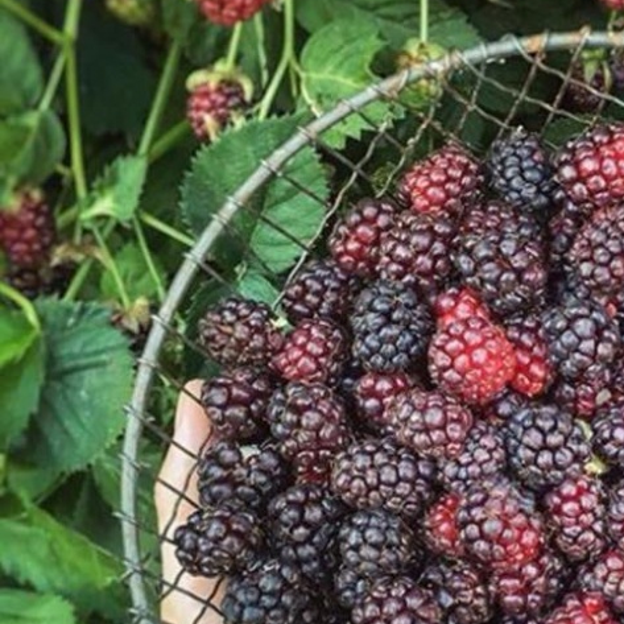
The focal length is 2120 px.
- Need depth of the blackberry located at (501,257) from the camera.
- about 59.9 cm
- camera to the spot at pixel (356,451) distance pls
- about 58.8 cm
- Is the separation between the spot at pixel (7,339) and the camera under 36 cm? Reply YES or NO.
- NO
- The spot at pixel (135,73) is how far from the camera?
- about 67.0 cm
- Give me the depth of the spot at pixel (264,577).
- about 59.1 cm
